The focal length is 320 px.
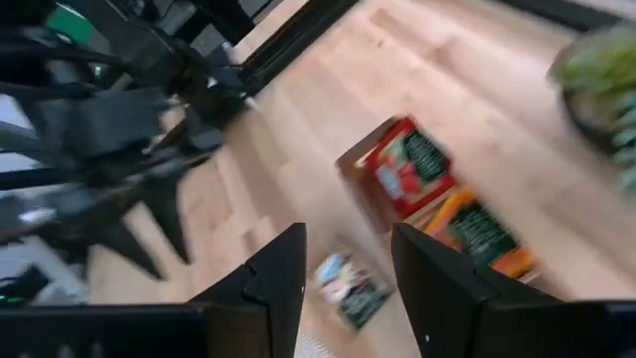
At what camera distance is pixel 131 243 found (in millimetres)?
236

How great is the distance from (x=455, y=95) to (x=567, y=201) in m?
0.148

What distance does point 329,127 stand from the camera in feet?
1.352

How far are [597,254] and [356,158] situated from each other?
0.189 metres

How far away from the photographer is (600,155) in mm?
246

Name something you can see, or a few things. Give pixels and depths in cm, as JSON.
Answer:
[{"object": "beige sachet", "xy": [347, 283], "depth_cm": 30.6}]

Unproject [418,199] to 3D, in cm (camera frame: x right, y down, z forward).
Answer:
(8.0, 1.7, 27.2)

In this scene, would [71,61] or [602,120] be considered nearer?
[602,120]

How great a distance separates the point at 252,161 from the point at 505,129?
31.5 cm

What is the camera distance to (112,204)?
0.225 metres

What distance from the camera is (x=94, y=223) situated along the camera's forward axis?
0.222 m

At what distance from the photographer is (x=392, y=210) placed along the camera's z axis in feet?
0.992

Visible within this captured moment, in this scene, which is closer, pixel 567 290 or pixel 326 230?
pixel 567 290

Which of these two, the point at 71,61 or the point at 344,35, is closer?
the point at 71,61

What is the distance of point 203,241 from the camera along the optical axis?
44.0 centimetres

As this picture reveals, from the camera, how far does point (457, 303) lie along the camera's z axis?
65 mm

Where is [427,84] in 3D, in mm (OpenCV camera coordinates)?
(117, -108, 362)

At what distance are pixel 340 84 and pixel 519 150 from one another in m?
0.241
